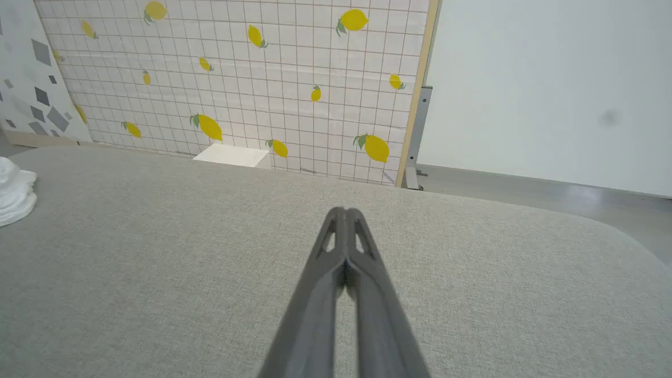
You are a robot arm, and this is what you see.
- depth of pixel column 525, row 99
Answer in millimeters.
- Maybe 928mm.
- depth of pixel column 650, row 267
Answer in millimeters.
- Maybe 327mm.
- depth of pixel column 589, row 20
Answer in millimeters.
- Maybe 789mm.
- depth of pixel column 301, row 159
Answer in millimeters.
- Maybe 993mm.
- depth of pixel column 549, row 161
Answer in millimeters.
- Maybe 1017mm.
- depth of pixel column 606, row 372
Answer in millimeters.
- Maybe 218mm.
